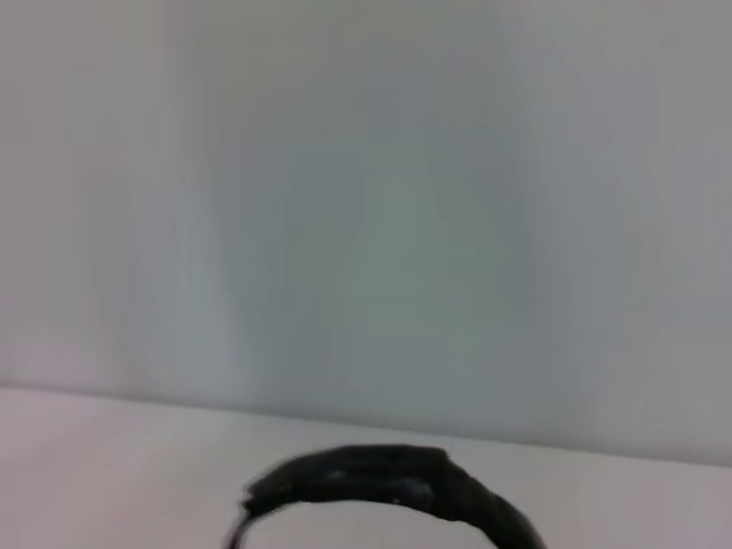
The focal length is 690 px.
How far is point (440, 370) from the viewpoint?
0.504 m

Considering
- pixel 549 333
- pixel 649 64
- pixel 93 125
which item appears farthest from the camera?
pixel 93 125

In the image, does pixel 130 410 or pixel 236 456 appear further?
pixel 130 410

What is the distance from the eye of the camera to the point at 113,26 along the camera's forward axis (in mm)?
532

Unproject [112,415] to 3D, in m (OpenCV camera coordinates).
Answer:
(-0.248, 0.133, 0.663)

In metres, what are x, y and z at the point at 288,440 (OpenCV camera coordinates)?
(-0.067, 0.130, 0.546)

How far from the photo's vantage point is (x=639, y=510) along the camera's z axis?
0.390 m

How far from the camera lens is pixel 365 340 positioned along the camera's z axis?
1.733ft

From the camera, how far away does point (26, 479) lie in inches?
22.43

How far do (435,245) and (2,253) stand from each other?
1.595ft

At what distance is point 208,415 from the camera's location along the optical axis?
0.620m

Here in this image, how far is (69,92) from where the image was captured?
0.581 metres

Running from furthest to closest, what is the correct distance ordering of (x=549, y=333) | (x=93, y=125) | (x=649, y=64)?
1. (x=93, y=125)
2. (x=549, y=333)
3. (x=649, y=64)

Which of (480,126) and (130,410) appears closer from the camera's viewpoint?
(480,126)

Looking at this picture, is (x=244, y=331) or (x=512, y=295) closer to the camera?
(x=512, y=295)

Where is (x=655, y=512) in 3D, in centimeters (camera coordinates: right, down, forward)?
(15.6, 13.1, 38.7)

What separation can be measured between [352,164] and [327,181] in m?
0.026

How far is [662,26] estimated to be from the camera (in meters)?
0.349

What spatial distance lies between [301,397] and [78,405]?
0.269 metres

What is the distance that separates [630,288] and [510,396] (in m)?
0.118

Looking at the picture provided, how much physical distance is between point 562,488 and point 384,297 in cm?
17.5

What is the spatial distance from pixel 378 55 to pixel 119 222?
303mm

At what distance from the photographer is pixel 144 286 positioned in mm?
629
